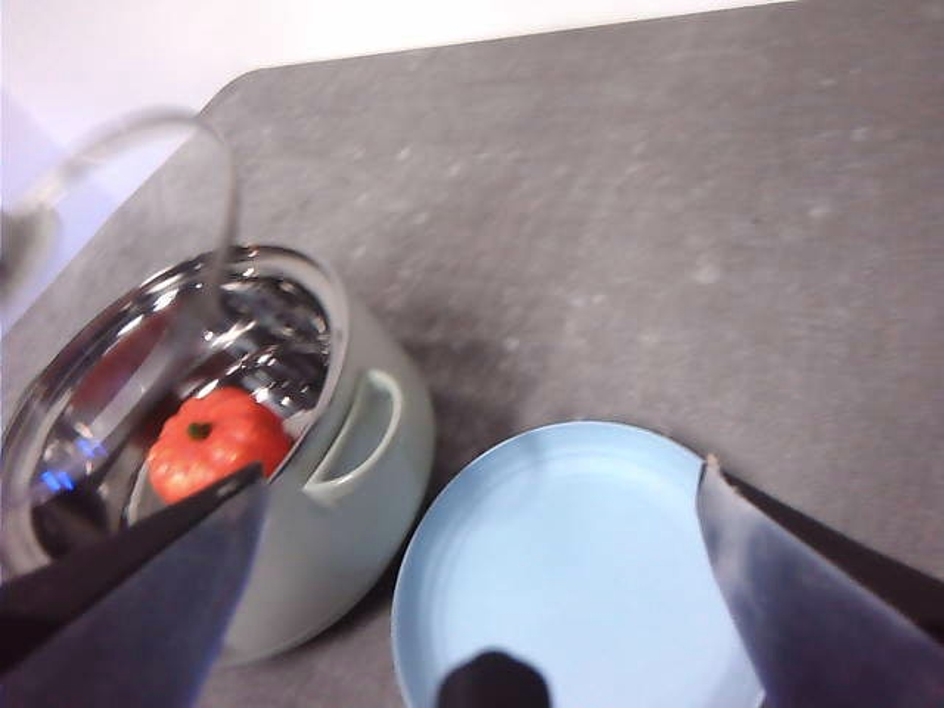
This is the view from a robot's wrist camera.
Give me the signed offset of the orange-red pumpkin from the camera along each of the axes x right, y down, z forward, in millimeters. -153, 51, 384
